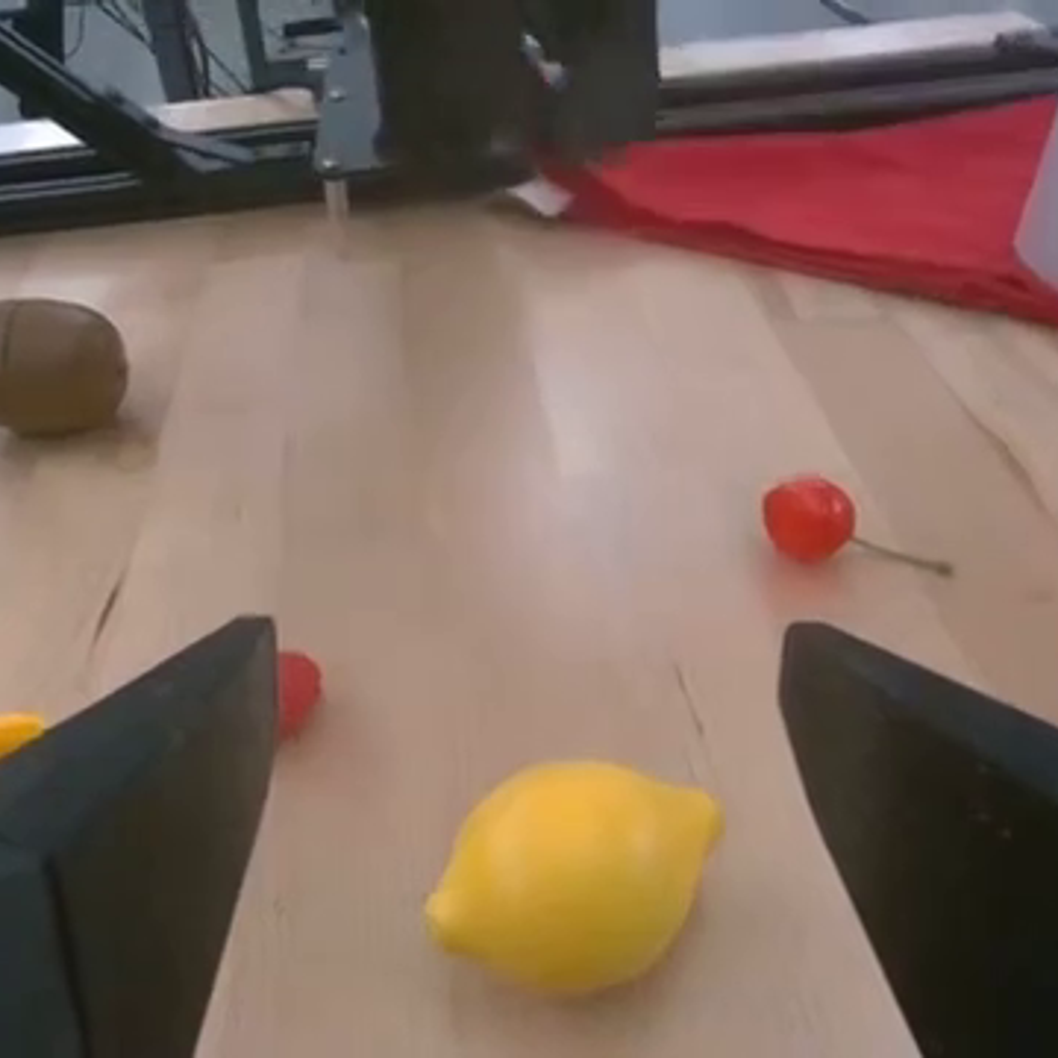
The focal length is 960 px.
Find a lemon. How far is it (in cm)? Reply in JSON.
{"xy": [574, 877], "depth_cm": 17.7}
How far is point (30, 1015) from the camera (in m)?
0.056
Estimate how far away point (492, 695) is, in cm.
25.6
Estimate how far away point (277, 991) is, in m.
0.202
